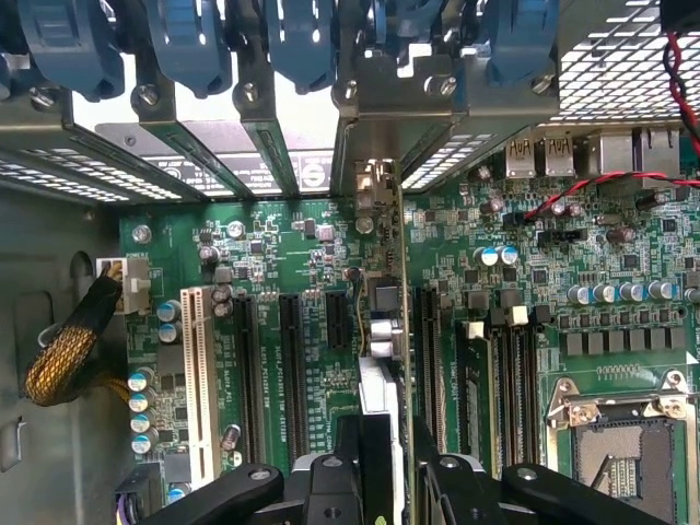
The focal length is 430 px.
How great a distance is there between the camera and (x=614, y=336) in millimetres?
204

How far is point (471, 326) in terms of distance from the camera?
183 millimetres

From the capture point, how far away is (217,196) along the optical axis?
185mm

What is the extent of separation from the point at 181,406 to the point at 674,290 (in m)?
0.237

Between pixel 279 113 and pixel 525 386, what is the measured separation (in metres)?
0.173

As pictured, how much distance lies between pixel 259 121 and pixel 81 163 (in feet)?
0.186

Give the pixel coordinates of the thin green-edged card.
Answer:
(382,362)

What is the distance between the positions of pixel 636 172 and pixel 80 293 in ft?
0.766

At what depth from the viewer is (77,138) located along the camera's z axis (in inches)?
3.66

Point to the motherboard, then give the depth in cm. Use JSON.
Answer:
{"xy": [275, 252], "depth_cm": 19.6}

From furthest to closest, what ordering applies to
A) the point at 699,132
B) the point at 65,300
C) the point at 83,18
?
the point at 65,300 > the point at 699,132 > the point at 83,18

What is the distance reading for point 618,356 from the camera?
20.7 cm

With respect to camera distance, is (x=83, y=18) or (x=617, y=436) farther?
(x=617, y=436)

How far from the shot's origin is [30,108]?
3.29 inches

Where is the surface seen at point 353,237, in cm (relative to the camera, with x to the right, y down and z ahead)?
(0.2, -1.4, 19.9)

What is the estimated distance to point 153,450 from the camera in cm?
19.2

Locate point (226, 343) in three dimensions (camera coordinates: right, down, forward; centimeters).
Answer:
(-5.5, 3.5, 19.4)

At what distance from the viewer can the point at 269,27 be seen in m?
0.075
